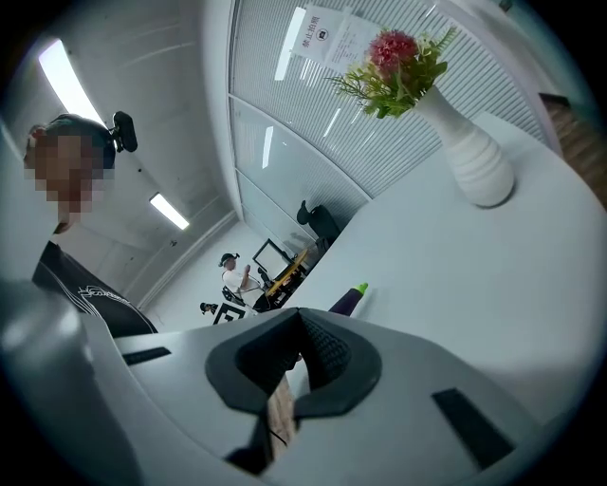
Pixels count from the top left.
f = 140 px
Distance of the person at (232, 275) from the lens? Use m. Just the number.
1.90
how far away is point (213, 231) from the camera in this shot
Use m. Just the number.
3.68
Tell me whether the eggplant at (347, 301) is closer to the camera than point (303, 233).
Yes.
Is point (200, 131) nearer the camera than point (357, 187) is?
No.
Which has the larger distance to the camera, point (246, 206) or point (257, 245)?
point (257, 245)
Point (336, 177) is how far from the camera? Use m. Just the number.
1.08
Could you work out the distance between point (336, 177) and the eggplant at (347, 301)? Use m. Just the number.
1.04
